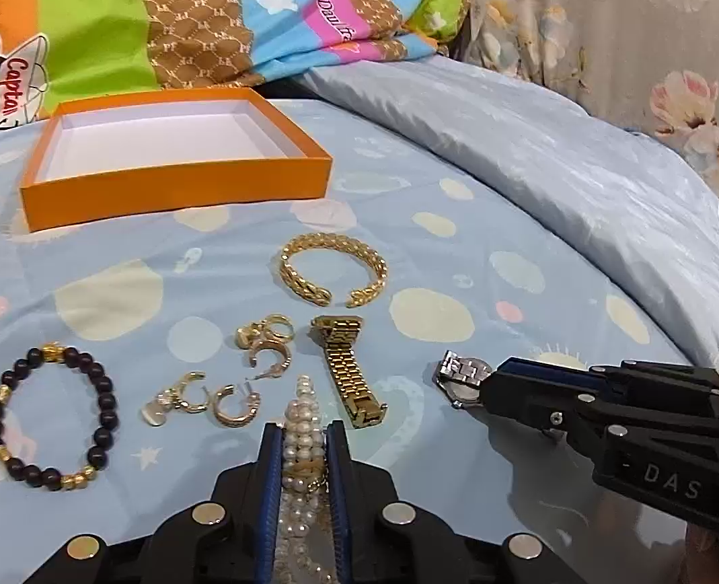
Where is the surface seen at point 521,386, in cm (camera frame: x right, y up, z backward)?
(6.7, -3.7, -15.8)

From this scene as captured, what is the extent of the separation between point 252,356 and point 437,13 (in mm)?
1066

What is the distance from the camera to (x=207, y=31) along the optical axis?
46.1 centimetres

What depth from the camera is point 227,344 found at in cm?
17.3

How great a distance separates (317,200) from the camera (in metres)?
0.291

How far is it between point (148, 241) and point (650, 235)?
20.07 inches

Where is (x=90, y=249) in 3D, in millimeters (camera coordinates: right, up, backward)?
(-149, 27, -195)

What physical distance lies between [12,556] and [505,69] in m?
1.405

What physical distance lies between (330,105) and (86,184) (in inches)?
15.33

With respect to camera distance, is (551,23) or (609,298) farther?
(551,23)

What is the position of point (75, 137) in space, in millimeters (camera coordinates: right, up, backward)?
(-258, 153, -302)

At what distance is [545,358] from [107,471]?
0.745 feet

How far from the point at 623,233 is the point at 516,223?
0.118 meters

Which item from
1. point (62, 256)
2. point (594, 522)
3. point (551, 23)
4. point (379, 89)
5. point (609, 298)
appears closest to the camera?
point (594, 522)

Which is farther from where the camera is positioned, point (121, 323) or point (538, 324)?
point (538, 324)

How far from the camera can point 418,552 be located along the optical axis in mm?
61

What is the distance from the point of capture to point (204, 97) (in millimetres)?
380

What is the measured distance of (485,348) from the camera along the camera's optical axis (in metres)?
0.215

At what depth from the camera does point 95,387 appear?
134mm

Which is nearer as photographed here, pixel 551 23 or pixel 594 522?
pixel 594 522

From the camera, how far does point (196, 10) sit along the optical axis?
441mm

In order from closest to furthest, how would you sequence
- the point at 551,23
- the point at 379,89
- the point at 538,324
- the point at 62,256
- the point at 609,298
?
the point at 62,256
the point at 538,324
the point at 609,298
the point at 379,89
the point at 551,23

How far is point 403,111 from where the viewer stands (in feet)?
1.489
